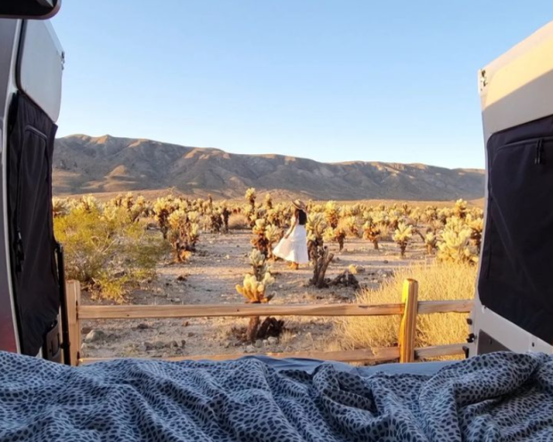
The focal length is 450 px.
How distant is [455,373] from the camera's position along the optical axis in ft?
5.95

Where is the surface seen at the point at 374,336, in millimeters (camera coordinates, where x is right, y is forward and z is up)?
(1392, 6461, -1646)

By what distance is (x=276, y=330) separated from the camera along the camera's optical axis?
7.37m

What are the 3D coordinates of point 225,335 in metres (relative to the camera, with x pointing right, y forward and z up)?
(-0.83, 7.32, -1.85)

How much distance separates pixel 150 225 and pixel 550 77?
19.6 m

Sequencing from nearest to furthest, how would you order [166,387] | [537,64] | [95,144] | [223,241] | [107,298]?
1. [166,387]
2. [537,64]
3. [107,298]
4. [223,241]
5. [95,144]

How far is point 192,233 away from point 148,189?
43.3 m

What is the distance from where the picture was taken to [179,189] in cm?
5612

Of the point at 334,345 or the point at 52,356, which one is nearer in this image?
the point at 52,356

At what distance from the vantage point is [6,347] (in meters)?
2.16

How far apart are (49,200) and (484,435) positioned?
2996mm

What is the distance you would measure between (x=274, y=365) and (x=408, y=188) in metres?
77.7

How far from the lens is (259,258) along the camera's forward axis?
9.92 metres

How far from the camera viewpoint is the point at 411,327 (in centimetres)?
452

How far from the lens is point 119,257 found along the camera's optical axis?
10289mm

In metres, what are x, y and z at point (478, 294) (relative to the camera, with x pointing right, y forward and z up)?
(1.48, 3.31, -0.54)

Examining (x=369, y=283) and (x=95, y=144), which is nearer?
(x=369, y=283)

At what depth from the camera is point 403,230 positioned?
15.9 m

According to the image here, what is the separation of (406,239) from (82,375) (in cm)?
1467

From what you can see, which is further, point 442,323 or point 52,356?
point 442,323

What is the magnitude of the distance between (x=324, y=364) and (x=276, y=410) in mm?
554

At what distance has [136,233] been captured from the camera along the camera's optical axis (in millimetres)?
10516

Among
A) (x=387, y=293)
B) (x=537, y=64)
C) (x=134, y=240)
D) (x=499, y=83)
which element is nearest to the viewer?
(x=537, y=64)
